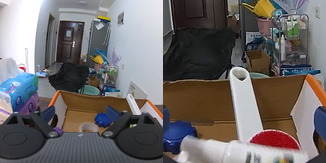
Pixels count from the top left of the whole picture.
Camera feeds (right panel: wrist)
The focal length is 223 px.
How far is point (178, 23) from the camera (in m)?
4.502
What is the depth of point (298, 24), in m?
1.657
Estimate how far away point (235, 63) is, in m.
2.587
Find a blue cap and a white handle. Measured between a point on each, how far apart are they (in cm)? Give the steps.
Blue cap: at (175, 138), depth ≈ 24.9 cm
White handle: at (245, 102), depth ≈ 23.7 cm
Offset in the image plane ≈ 9.9 cm
Depth offset = 24.9 - 23.7 = 1.2 cm
Distance = √(offset in the image plane² + depth offset²) = √(9.9² + 1.2²) = 10.0 cm
